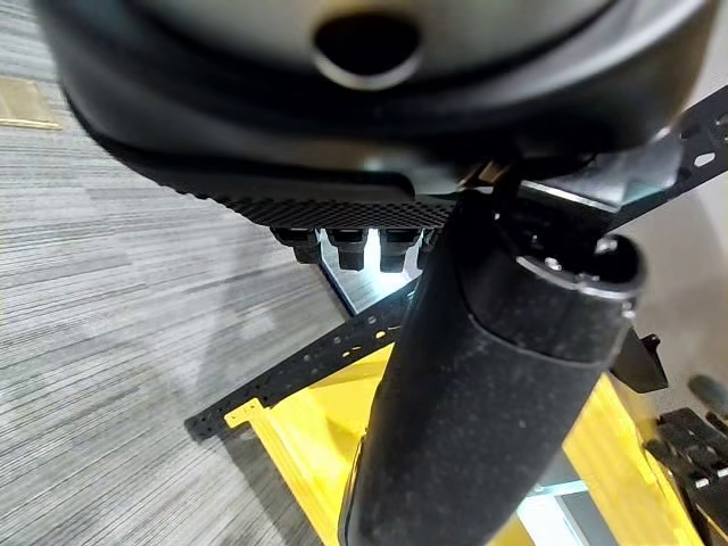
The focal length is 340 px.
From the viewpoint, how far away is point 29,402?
44.2 centimetres

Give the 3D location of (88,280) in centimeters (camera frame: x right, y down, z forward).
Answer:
(-47.2, -0.8, 55.2)

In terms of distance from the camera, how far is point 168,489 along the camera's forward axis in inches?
20.38

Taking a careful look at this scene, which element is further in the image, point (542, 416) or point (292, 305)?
point (292, 305)

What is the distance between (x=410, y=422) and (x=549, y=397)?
0.095ft

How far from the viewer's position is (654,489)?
0.28 m

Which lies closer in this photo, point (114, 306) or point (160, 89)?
point (160, 89)

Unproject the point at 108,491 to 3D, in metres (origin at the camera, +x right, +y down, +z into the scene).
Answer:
(-0.374, 0.284, 0.467)

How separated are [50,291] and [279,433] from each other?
0.40 metres

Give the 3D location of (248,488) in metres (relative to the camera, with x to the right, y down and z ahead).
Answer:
(-0.229, 0.353, 0.596)

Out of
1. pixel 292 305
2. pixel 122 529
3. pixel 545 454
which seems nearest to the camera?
pixel 545 454

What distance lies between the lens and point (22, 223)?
514mm

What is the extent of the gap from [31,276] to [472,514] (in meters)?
0.68

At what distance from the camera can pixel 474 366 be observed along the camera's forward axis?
0.06 meters

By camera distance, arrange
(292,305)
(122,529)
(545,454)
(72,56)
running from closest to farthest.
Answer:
(72,56)
(545,454)
(122,529)
(292,305)

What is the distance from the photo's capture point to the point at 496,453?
7.0 cm

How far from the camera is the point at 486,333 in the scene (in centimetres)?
6.1

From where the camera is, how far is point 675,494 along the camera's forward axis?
0.28m

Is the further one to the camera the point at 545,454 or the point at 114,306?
the point at 114,306

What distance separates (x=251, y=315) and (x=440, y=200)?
758 mm

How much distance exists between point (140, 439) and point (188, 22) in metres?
0.64

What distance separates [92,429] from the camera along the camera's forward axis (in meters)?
0.48

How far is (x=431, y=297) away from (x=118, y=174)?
32.17 inches
